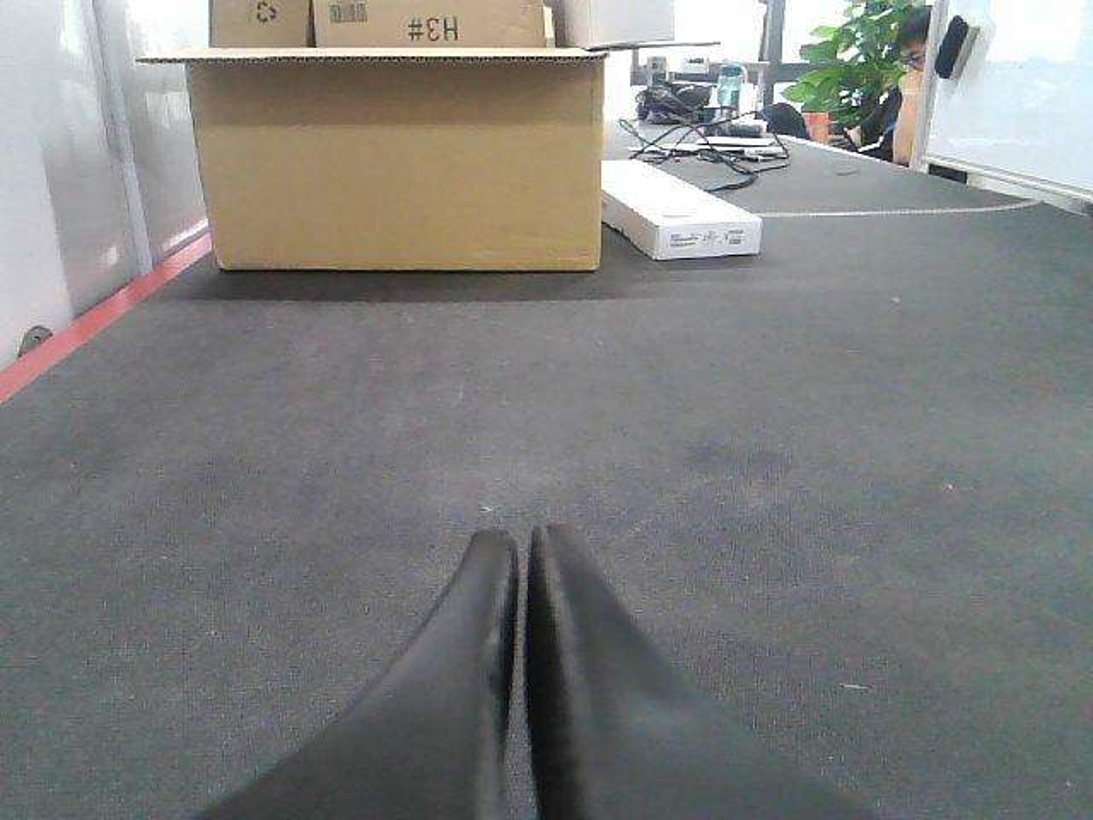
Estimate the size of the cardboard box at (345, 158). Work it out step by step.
Real span ≈ 44.5 cm
Endpoints: (198, 158), (600, 158)
Span in pixels = 600 - 198 = 402 px
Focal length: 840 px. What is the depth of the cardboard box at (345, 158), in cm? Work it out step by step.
Distance from the camera = focal length · real span / span in pixels = 840 · 44.5 / 402 = 93.0 cm
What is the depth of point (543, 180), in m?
0.95
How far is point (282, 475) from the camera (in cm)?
52.8
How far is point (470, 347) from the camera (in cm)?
75.2
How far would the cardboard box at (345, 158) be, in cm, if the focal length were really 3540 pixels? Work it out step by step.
Distance from the camera = focal length · real span / span in pixels = 3540 · 44.5 / 402 = 391.9 cm
